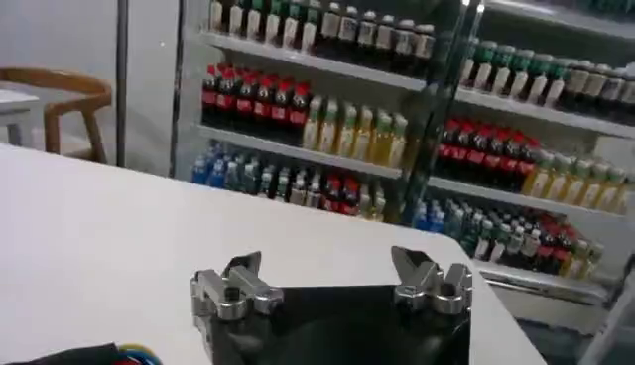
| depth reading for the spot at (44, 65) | 6 ft |
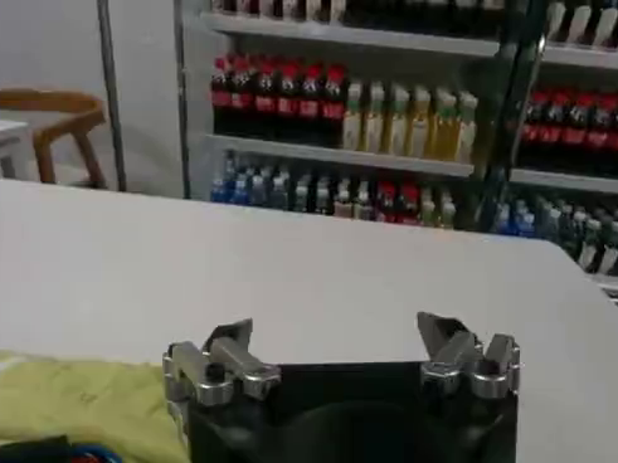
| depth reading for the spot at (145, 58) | 6 ft |
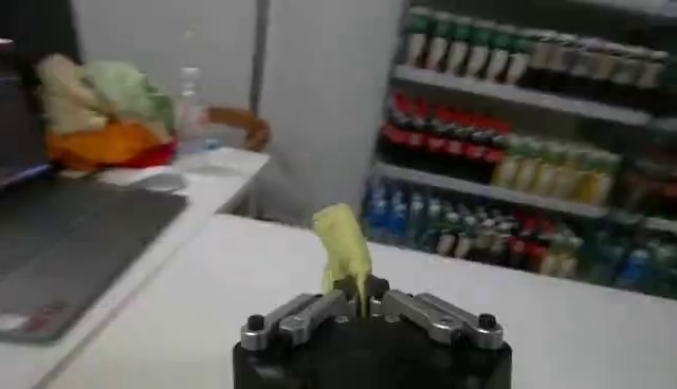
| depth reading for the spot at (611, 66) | 4 ft |
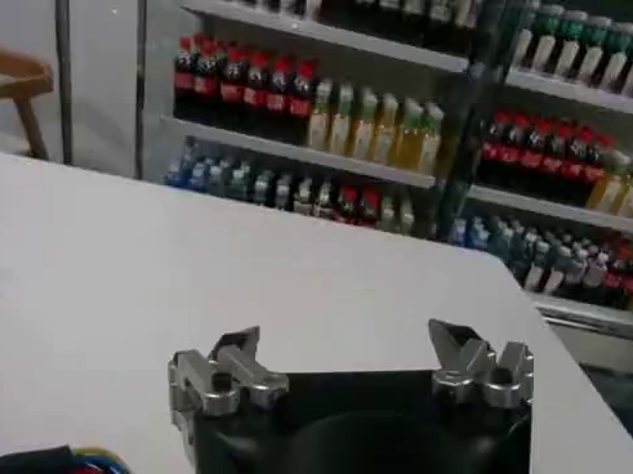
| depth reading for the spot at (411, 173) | 4 ft |
